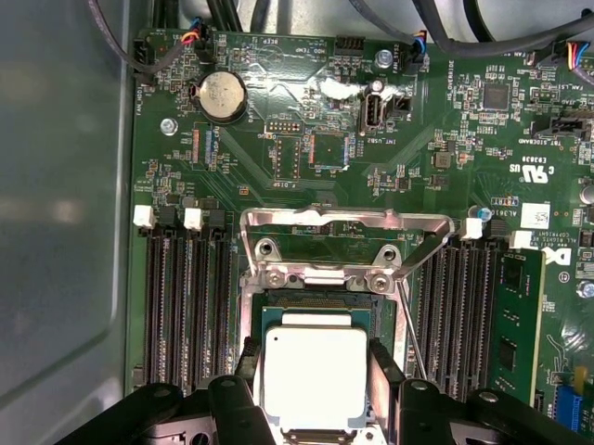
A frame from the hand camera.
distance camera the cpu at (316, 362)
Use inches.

5.8 inches

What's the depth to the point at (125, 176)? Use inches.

6.5 inches

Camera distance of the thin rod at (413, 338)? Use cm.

16.8 centimeters

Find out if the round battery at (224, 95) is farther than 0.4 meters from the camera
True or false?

False

